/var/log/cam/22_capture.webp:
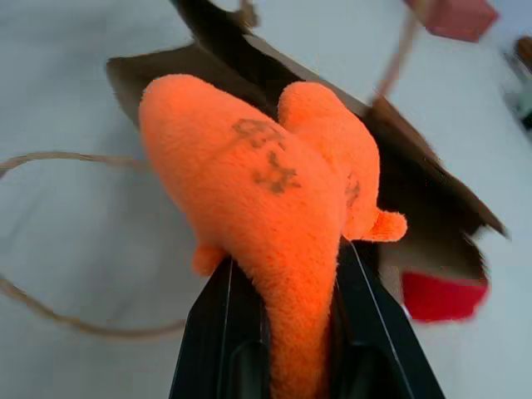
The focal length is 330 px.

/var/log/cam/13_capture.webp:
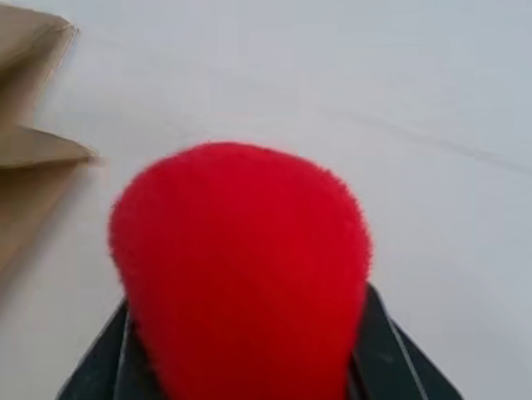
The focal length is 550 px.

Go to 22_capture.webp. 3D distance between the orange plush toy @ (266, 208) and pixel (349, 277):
2.2 centimeters
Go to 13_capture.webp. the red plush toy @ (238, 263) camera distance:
6.2 centimeters
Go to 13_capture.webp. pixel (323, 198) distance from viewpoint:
7.1 centimeters
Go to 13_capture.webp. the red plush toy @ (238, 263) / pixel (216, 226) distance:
0.5 centimeters
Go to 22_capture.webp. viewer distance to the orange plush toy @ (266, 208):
6.5 centimeters
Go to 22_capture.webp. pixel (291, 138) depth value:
7.8 centimeters
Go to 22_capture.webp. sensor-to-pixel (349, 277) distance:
6.6 centimeters
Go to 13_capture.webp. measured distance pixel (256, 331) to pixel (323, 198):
2.1 centimeters
